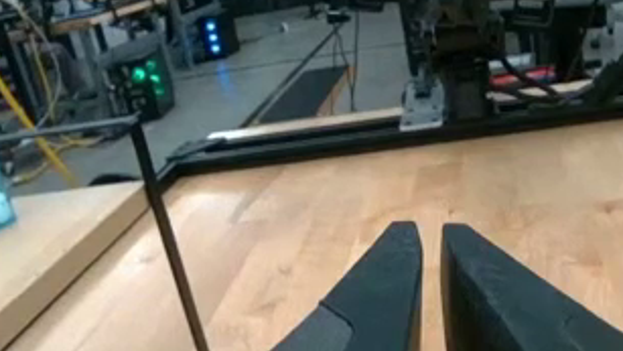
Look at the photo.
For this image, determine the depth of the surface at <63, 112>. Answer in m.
Roughly 4.643 meters
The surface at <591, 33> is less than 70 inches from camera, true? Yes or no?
Yes
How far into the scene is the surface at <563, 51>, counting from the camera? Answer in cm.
Roughly 118.3 centimeters
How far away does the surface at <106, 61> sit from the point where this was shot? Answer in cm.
Roughly 463.1 centimeters
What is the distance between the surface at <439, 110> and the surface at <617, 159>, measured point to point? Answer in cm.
Roughly 24.1 centimeters
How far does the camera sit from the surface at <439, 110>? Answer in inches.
Roughly 31.1 inches
